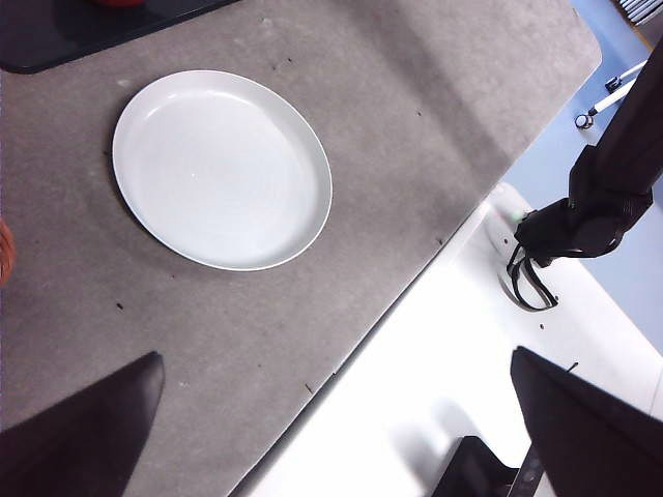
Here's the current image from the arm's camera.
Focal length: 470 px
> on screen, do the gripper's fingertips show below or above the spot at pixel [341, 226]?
below
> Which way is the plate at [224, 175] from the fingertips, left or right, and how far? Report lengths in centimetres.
10.2 cm to the left
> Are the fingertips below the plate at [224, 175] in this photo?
yes
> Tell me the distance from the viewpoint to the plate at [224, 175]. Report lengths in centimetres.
41.3 cm
